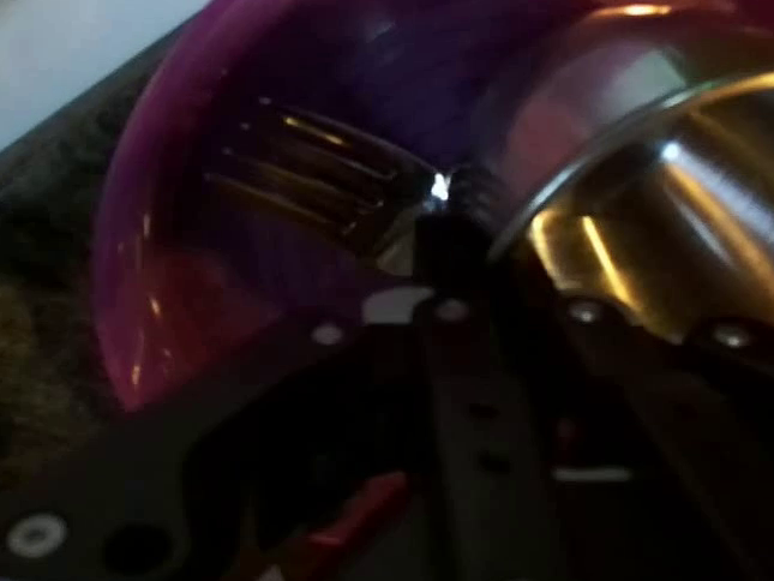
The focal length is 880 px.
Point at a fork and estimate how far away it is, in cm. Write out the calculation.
Pixel: (322, 174)
Edge pixels: (308, 226), (355, 128)
Apparent size = √((355 − 308)² + (226 − 128)²) = 109 px
True size ≈ 2.4 cm
Depth = focal length × true size / apparent size = 880 × 2.4 / 109 = 19.4 cm
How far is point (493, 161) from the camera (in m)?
0.157
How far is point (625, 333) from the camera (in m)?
0.124
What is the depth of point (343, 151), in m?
0.192
